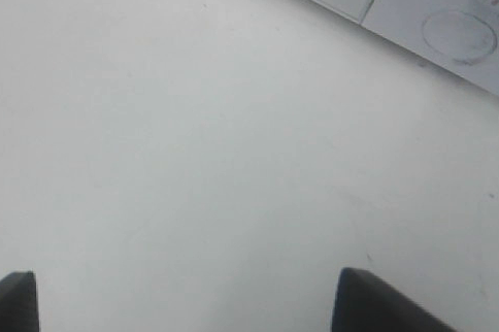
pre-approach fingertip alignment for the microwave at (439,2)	Right: 0.127 meters; up: 0.060 meters
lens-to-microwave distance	0.251 meters
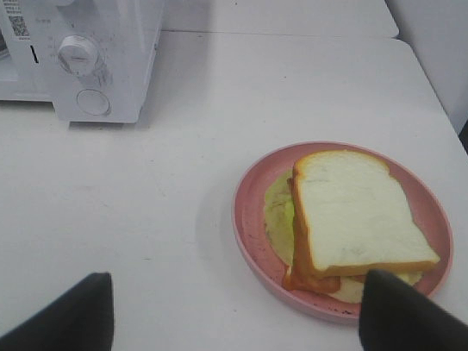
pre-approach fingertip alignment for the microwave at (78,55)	Left: 0.150 meters; up: 0.043 meters
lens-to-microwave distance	0.428 meters
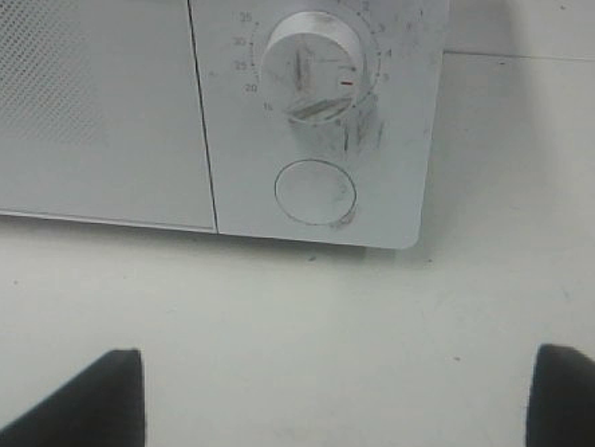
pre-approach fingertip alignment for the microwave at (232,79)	Left: 0.038 meters; up: 0.030 meters
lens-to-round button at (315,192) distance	0.291 meters
